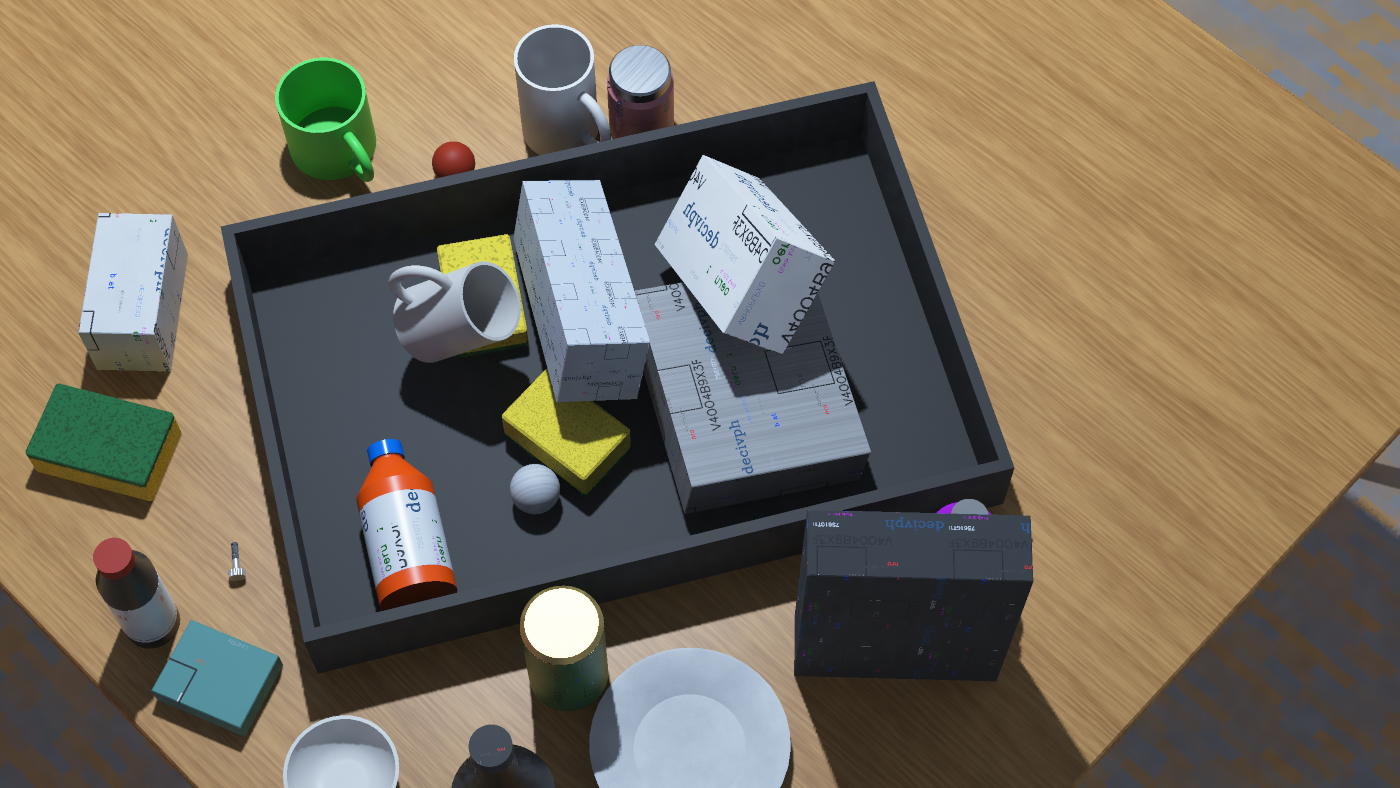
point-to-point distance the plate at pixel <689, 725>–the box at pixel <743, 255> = 1.3 ft.
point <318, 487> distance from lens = 6.4 ft.
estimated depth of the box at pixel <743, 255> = 6.2 ft.
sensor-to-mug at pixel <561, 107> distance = 6.6 ft.
